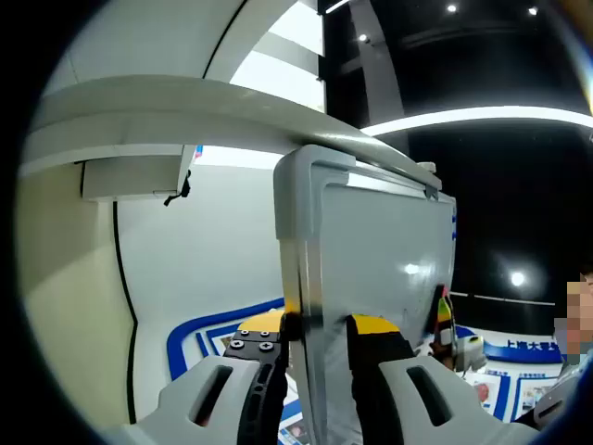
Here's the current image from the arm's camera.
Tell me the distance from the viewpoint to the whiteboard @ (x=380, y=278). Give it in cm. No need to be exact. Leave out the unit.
15

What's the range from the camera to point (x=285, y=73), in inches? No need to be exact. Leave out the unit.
87

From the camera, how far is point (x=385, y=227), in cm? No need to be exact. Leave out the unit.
15

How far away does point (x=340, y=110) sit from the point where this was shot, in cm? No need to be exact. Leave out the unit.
255

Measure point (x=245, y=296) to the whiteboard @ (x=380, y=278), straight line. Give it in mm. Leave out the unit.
1866

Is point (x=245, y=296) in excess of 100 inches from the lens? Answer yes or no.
No

